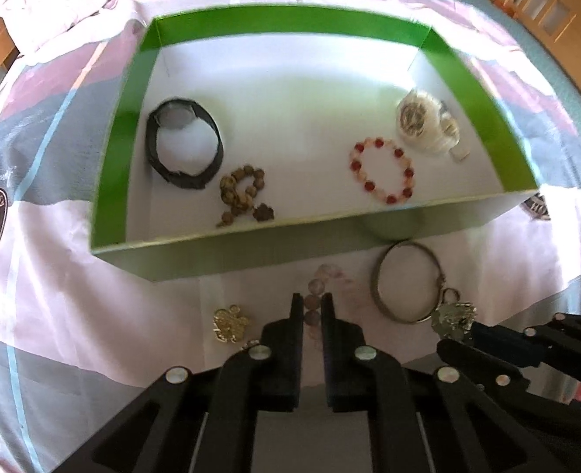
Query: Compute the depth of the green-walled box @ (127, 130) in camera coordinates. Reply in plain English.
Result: The camera is separated from the green-walled box @ (127, 130) by 5.2 in.
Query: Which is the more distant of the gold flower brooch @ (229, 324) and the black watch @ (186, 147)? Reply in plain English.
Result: Checking the gold flower brooch @ (229, 324) against the black watch @ (186, 147), the farther from the camera turns out to be the black watch.
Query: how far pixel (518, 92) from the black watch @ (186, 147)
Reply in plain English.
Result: Going straight from pixel (518, 92) to the black watch @ (186, 147) covers 21.1 in.
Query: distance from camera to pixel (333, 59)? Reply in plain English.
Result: Measured from the camera, pixel (333, 59) is 9.2 in away.
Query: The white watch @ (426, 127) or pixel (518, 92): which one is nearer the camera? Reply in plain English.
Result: Between the white watch @ (426, 127) and pixel (518, 92), the one closer to the camera is the white watch @ (426, 127).
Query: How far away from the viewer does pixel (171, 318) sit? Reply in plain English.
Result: The distance from the camera to pixel (171, 318) is 6.0 in.
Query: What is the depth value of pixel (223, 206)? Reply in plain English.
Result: Pixel (223, 206) appears at a camera distance of 7.0 in.
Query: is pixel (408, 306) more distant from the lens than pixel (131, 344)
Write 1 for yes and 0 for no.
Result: 1
